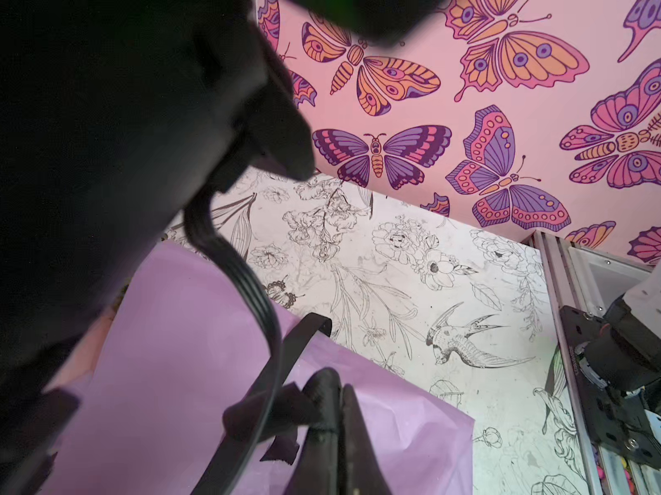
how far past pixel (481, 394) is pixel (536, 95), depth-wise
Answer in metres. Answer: 0.133 m
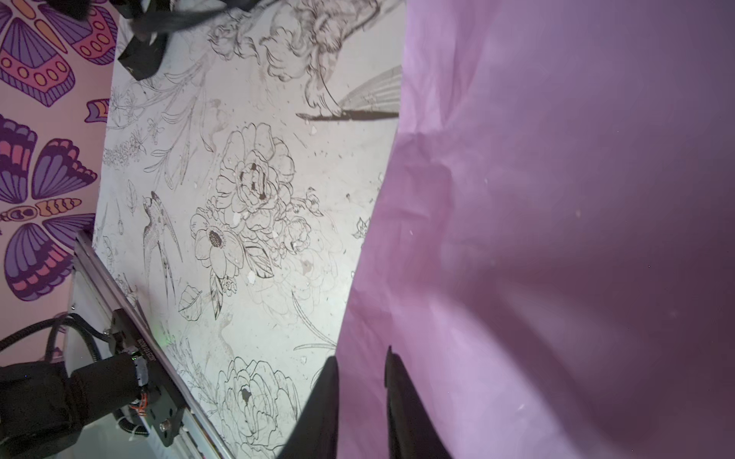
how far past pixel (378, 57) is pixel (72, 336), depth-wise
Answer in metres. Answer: 0.342 m
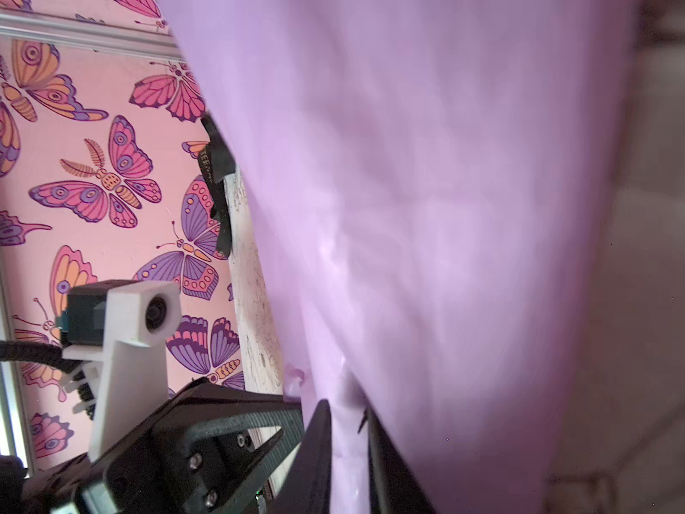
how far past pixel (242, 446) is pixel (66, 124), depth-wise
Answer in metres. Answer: 0.386 m
